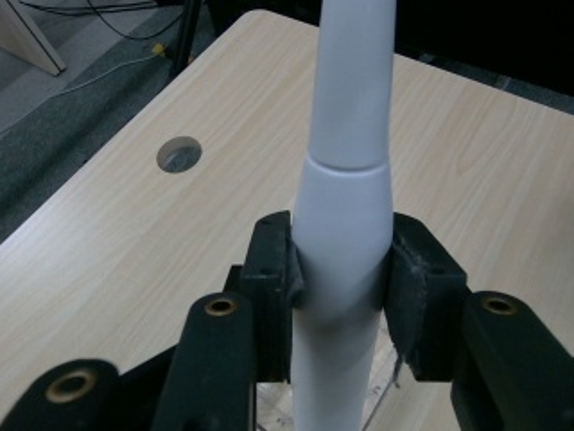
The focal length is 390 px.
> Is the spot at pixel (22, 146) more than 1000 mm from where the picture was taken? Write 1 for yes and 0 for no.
1
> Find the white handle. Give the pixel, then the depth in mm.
(341, 216), 82 mm
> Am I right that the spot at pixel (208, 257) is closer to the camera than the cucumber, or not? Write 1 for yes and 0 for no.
not in view
